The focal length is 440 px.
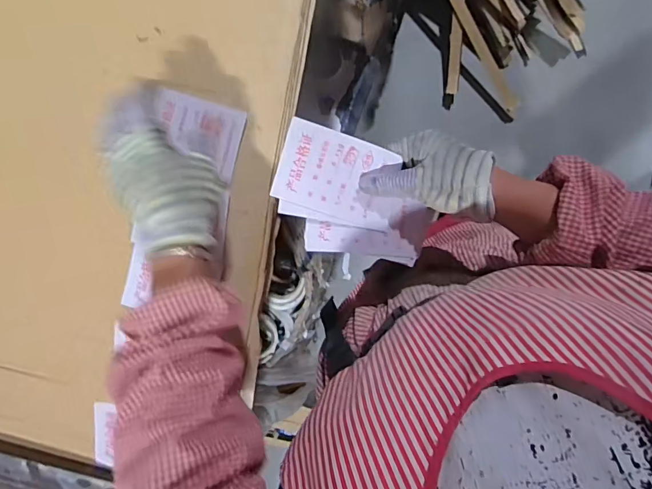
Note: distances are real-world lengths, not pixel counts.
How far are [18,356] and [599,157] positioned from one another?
1.617 metres

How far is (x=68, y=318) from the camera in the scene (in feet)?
2.466

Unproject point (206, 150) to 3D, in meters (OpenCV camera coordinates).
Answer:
(-0.127, -0.099, 0.460)

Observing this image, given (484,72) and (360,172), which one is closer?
(360,172)

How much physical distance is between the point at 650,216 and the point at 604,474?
0.773 feet

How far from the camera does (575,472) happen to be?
213 mm

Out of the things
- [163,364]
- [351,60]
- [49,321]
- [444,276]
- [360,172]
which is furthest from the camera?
[351,60]

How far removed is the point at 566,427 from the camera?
0.742ft

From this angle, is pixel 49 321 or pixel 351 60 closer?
pixel 49 321

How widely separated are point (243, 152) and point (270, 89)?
71 millimetres

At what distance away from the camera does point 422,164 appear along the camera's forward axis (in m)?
0.380

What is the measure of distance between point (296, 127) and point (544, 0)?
1.165 meters

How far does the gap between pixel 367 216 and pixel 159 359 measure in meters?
0.222

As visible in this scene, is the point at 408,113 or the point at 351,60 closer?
the point at 351,60

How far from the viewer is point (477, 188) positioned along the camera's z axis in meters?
0.362

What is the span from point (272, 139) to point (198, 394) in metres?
0.262

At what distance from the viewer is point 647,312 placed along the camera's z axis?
0.278 meters

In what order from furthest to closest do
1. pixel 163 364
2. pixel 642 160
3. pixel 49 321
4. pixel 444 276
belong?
pixel 642 160 > pixel 49 321 > pixel 444 276 > pixel 163 364

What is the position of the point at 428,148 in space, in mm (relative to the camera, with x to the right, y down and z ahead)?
(90, -84, 382)

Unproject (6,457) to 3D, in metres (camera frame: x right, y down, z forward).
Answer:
(-0.375, 0.250, 0.511)

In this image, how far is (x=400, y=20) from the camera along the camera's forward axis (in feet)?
4.299

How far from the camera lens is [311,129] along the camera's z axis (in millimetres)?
399

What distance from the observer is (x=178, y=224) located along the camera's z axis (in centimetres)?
35.1
